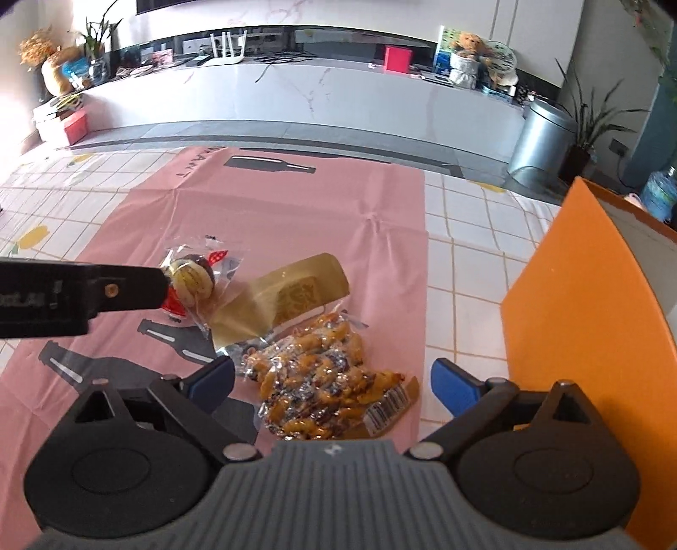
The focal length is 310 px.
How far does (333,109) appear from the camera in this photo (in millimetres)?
1323

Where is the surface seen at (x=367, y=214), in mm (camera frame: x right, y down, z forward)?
(28, -61, 267)

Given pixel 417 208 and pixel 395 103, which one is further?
pixel 395 103

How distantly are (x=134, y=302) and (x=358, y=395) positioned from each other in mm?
112

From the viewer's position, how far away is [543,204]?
1.055 feet

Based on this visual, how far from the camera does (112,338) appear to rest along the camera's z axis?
171 mm

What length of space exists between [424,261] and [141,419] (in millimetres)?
213

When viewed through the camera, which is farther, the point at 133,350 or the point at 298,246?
the point at 298,246

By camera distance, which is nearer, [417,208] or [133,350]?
[133,350]

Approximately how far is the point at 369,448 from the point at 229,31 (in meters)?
1.89

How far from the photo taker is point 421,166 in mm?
1208

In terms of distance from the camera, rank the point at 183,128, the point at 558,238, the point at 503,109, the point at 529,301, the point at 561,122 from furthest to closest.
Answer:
the point at 183,128, the point at 503,109, the point at 561,122, the point at 529,301, the point at 558,238

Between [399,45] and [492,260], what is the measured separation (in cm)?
159.7

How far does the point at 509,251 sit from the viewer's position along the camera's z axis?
0.842 ft

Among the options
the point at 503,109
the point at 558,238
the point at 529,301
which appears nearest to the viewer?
the point at 558,238

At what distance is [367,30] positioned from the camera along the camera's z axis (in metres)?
1.20

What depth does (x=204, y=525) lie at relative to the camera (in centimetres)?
3.5

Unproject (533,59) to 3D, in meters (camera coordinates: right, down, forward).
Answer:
(1.048, -1.193, 1.092)

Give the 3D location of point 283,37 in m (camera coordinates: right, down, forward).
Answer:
(-0.266, -1.288, 1.254)

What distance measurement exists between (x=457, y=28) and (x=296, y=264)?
1675mm

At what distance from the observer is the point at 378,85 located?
121.1 centimetres

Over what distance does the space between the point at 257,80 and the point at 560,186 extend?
1620mm

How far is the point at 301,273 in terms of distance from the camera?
0.18m
